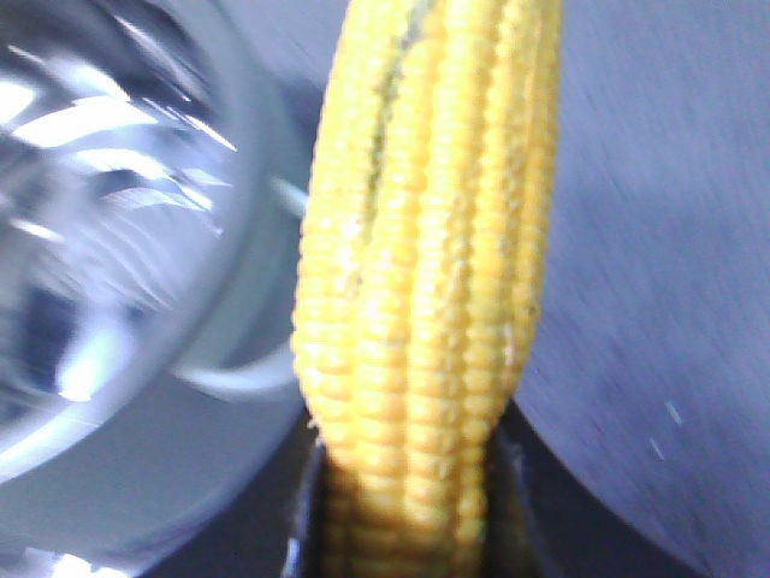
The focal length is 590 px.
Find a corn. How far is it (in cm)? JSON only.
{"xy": [426, 222], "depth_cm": 8.7}
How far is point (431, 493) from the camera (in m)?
0.08
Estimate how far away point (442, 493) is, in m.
0.08
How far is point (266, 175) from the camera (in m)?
0.20
